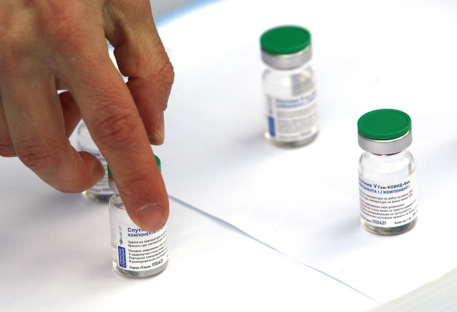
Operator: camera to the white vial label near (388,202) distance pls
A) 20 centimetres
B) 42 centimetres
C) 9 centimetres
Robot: B
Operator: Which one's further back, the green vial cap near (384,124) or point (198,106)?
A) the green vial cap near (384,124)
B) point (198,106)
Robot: B
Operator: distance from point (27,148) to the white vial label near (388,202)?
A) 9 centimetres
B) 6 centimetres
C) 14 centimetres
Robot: C
